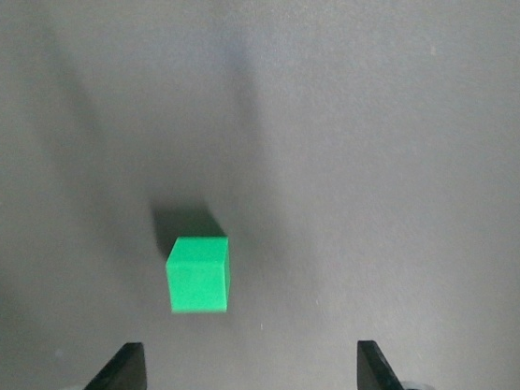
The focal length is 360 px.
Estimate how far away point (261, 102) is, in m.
0.211
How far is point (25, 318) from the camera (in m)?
0.269
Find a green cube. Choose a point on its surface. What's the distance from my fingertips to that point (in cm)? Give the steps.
Where the fingertips would meet: pixel (252, 365), depth ≈ 16.4 cm
Green cube: pixel (198, 270), depth ≈ 22.0 cm
Ahead = object depth - fingertip depth = 22.0 - 16.4 = 5.6 cm
Right of the fingertips ≈ -3.6 cm
Down from the fingertips ≈ -3.7 cm
Distance = sqrt(ahead^2 + right^2 + down^2) = sqrt(5.6^2 + (-3.6)^2 + (-3.7)^2) = 7.6 cm
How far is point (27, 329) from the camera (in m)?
0.273
